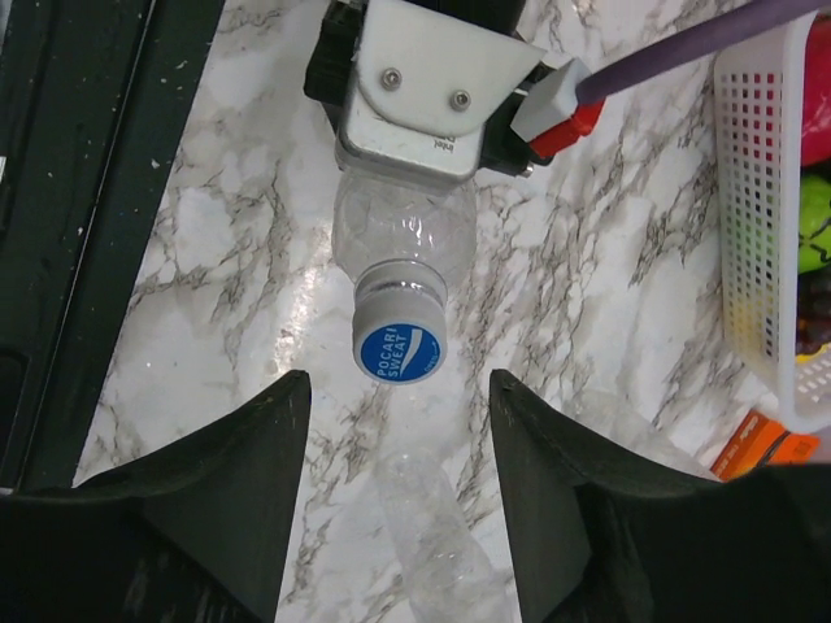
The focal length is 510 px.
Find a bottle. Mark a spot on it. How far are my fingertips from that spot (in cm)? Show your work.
Where the fingertips would meet: pixel (398, 381), depth ≈ 14.9 cm
Bottle: pixel (451, 583), depth ≈ 34.2 cm
Ahead = object depth - fingertip depth = 34.2 - 14.9 = 19.3 cm
Right of the fingertips ≈ 2.8 cm
Down from the fingertips ≈ 16.2 cm
Distance = sqrt(ahead^2 + right^2 + down^2) = sqrt(19.3^2 + 2.8^2 + 16.2^2) = 25.4 cm
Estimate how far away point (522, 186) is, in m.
0.40
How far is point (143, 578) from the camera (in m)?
0.06
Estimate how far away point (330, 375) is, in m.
0.41
